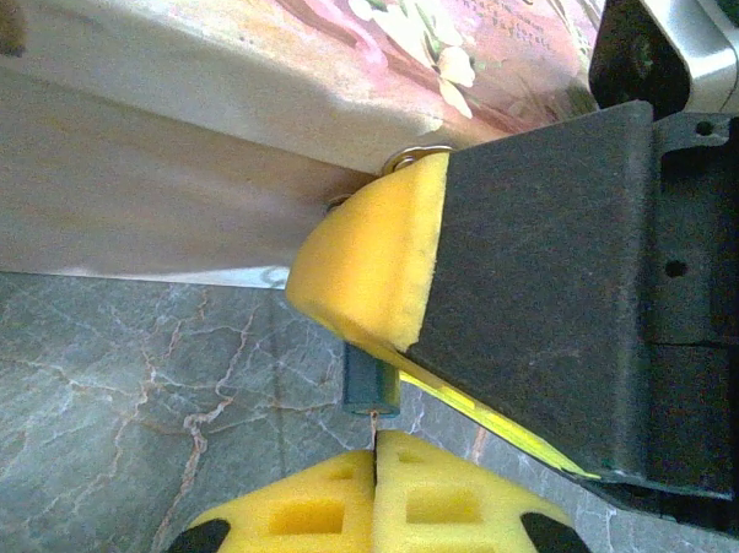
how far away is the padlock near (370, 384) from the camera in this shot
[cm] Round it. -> Approx. 9cm
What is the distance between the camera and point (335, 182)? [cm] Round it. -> Approx. 10cm
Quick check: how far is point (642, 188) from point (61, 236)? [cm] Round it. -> Approx. 11cm
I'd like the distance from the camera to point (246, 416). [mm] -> Approx. 133mm
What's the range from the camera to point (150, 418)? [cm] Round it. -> Approx. 12cm
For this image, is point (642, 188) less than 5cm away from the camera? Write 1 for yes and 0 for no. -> 0
